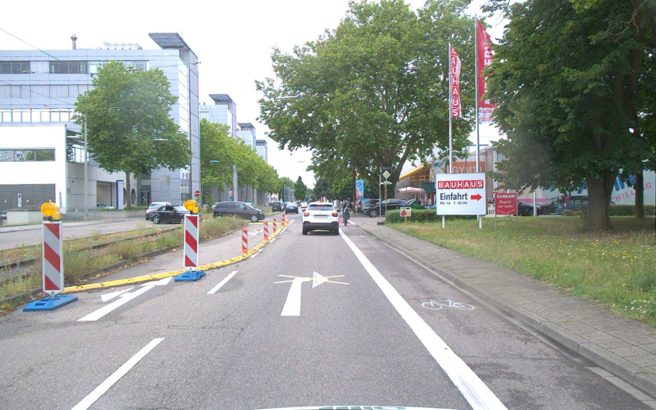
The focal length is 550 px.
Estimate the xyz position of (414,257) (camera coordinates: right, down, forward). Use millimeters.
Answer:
(2281, 1500, 15436)

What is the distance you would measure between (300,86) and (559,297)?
46.1 meters

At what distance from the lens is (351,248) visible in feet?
61.2

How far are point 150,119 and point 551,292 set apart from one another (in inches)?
2758

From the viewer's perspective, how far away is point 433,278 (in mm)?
11237

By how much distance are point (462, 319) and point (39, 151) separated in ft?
221

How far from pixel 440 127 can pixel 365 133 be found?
26.9 ft

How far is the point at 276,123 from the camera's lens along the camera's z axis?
55.1 m

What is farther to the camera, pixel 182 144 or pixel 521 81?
pixel 182 144

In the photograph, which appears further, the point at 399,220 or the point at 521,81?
the point at 399,220

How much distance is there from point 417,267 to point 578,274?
4.57 meters

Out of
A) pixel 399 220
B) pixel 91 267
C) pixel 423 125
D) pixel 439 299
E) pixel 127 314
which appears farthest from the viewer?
pixel 423 125

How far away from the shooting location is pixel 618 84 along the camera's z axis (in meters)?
21.4

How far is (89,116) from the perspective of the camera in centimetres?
6234

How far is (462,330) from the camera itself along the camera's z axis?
6668 millimetres

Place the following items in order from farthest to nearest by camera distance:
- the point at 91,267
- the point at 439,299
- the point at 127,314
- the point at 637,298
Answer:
1. the point at 91,267
2. the point at 439,299
3. the point at 127,314
4. the point at 637,298

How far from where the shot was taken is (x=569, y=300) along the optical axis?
8116mm

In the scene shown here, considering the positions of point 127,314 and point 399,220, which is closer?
point 127,314

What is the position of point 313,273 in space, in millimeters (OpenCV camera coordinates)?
(-431, 1483, 11955)

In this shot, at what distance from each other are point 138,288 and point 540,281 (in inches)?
289

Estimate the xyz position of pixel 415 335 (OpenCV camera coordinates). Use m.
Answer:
(0.95, 1.48, 6.41)

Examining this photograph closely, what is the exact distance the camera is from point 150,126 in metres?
66.1

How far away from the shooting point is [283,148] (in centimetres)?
5529
